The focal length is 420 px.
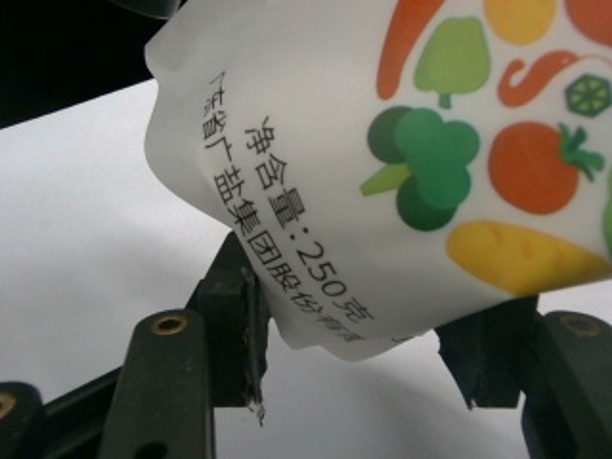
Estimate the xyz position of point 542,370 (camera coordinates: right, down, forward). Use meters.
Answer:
(0.039, 0.023, 0.067)

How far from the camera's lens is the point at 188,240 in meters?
0.217

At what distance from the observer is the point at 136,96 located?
382mm

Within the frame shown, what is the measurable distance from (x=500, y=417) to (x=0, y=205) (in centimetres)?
28.0

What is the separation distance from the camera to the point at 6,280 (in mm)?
197

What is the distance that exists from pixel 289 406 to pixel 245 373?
7.5 centimetres

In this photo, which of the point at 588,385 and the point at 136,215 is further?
the point at 136,215

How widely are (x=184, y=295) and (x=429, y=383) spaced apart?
4.30 inches

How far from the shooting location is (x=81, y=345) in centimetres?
16.7

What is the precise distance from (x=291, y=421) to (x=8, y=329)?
0.126m

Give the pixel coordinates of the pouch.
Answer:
(444,144)

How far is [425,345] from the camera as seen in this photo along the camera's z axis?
163mm

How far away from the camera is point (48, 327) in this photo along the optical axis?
175 mm

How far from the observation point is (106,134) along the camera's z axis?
12.65 inches

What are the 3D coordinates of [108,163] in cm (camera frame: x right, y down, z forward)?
(-13.5, -4.5, 28.5)

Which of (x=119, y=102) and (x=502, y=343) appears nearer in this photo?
(x=502, y=343)

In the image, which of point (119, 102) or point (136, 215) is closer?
point (136, 215)

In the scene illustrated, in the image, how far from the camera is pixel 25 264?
0.206 meters
